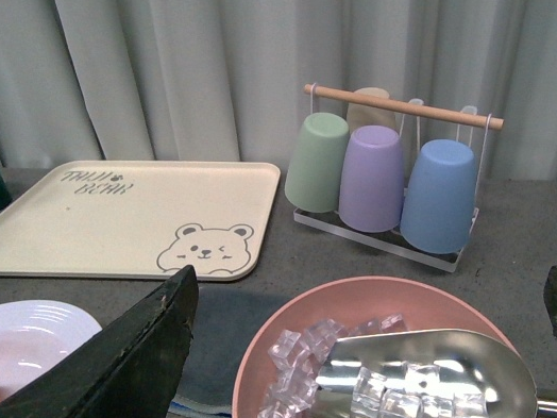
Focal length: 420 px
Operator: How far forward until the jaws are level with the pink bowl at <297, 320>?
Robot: The pink bowl at <297, 320> is 162mm ahead.
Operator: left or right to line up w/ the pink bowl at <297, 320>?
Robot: Hmm, left.
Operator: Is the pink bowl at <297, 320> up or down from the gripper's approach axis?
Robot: Go down.
